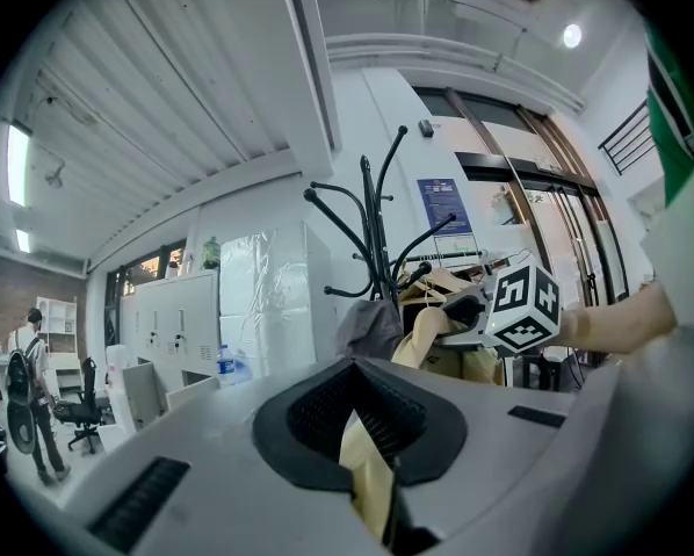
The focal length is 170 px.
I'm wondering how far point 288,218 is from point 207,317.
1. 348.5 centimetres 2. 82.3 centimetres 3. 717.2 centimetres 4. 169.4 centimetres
2.
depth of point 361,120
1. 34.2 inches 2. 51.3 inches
2.
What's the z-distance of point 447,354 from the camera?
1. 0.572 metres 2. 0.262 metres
2.
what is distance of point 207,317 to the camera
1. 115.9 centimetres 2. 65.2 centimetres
2.
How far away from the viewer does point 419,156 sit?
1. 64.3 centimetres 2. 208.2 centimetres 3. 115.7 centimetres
3.
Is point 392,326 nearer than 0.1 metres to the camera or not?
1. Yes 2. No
2.
